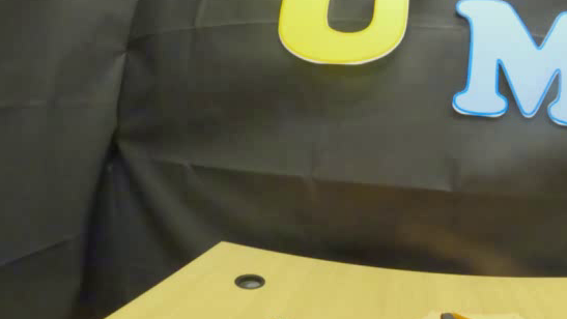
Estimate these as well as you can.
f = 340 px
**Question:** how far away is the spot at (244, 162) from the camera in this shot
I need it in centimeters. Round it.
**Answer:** about 58 centimeters

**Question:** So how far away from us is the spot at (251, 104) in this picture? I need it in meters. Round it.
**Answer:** about 0.57 meters

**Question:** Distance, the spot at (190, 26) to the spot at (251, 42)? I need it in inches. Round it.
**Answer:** about 6 inches

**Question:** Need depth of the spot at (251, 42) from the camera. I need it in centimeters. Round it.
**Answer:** about 56 centimeters

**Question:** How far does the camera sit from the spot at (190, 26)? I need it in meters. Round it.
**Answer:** about 0.59 meters

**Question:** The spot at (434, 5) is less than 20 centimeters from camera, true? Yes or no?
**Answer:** no

